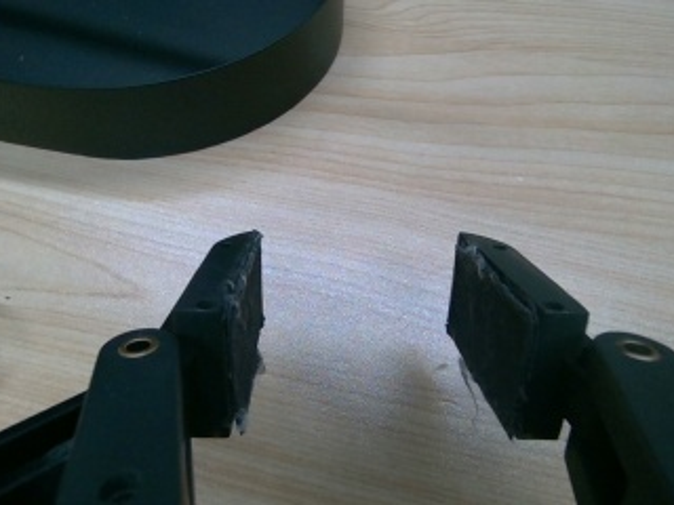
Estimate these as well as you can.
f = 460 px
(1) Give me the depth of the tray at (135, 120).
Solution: It's 0.137 m away.
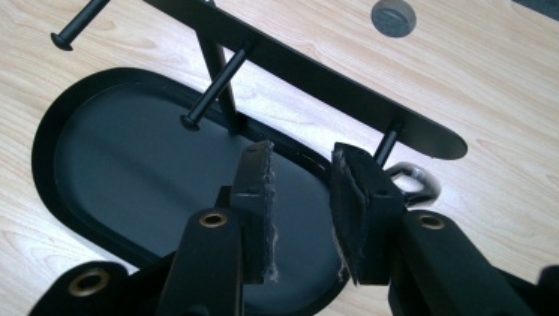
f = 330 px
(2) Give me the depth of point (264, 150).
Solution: It's 0.103 m away.
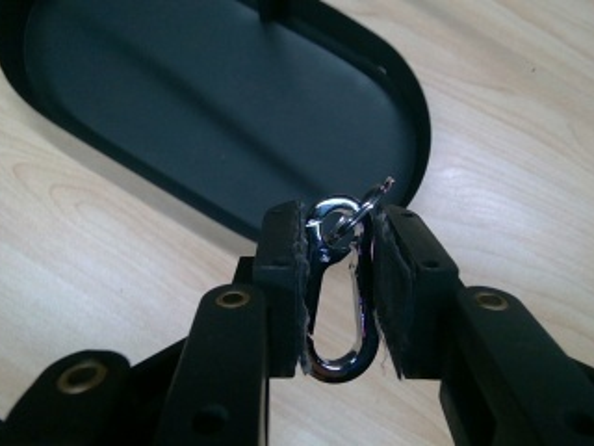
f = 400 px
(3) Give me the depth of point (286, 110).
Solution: It's 0.278 m away.
